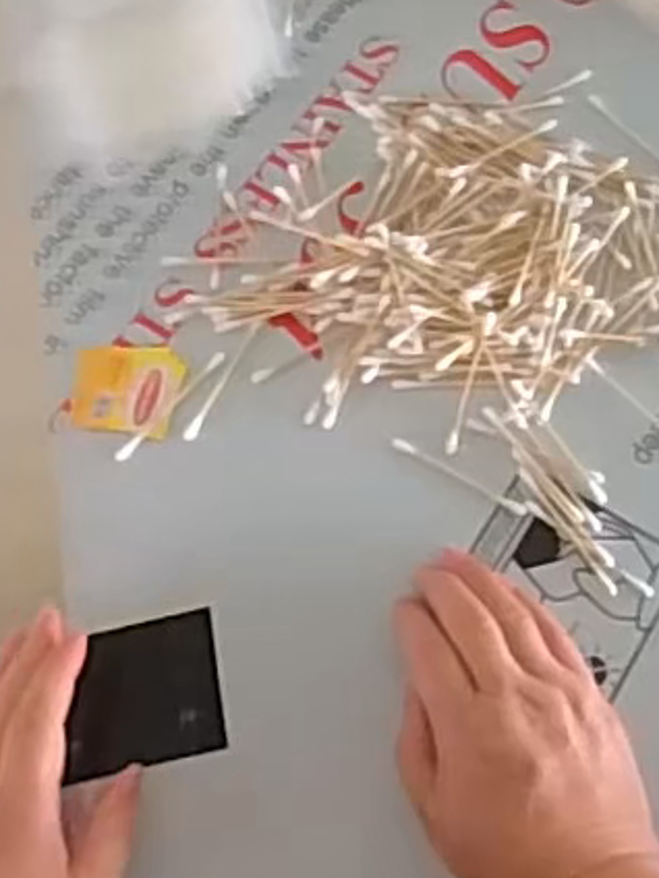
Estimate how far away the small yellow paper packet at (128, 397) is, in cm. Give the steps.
Opposite edges: (70, 391), (183, 390)
Real span ≈ 5.5 cm
Span in the image = √((183 − 70)² + (391 − 390)²) = 113 px
Focal length ≈ 1190 px
Depth = focal length × real span ÷ span in the image = 1190 × 5.5 ÷ 113 = 57.9 cm
